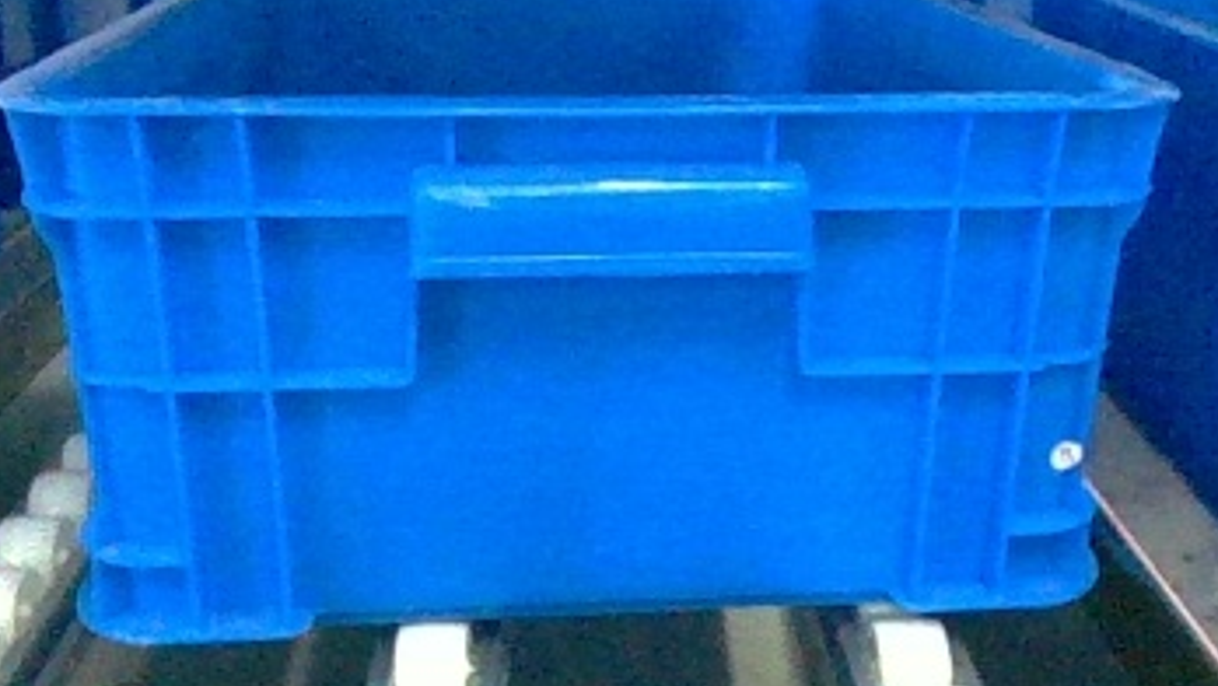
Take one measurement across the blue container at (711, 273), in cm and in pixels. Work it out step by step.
Actual size: about 28.9 cm
Edge pixels: (69, 301), (1115, 256)
Size in the image = sqrt((1115 - 69)^2 + (301 - 256)^2) = 1047 px
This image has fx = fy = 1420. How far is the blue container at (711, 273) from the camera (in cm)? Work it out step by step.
Depth = focal length * actual size / size in the image = 1420 * 28.9 / 1047 = 39.2 cm
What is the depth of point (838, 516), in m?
0.422
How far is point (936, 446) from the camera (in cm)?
41.3
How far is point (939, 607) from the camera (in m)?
0.428
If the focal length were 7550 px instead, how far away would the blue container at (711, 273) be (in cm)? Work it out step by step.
Depth = focal length * actual size / size in the image = 7550 * 28.9 / 1047 = 208.4 cm
